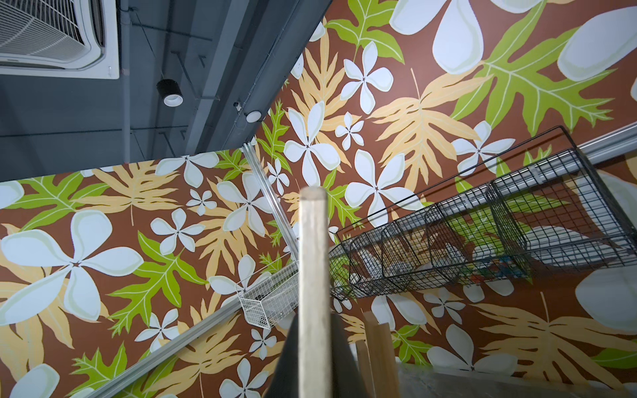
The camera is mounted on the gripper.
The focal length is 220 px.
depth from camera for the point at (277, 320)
0.657 meters

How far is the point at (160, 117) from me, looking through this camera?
3.162 meters

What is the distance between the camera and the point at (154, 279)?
0.645 meters

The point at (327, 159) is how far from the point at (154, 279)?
0.608 meters

